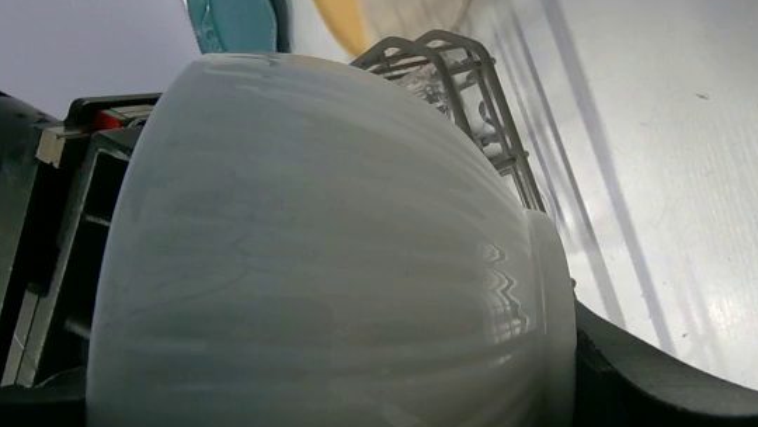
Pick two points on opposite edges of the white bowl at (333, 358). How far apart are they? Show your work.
Real size ≈ 6.9 cm
Edges: (97, 300), (573, 302)
Size in the image = √((573 − 97)² + (302 − 300)²) = 476 px
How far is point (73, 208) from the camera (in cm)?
15.4
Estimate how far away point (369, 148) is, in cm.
8.0
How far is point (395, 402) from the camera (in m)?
0.067
